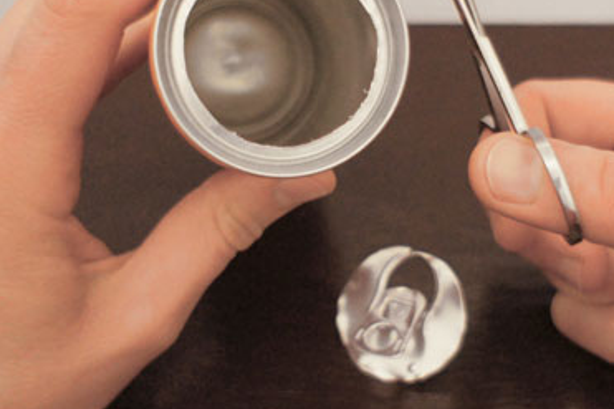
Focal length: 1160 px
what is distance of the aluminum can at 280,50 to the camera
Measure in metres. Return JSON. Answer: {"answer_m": 0.265}
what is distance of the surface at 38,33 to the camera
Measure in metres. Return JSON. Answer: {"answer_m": 0.241}
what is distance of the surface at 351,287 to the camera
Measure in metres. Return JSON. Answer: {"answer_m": 0.283}
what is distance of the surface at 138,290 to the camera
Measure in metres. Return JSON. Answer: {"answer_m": 0.257}
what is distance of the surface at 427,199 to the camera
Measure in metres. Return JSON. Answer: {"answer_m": 0.299}
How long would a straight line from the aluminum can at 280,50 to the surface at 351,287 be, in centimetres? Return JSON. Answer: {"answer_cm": 6.1}
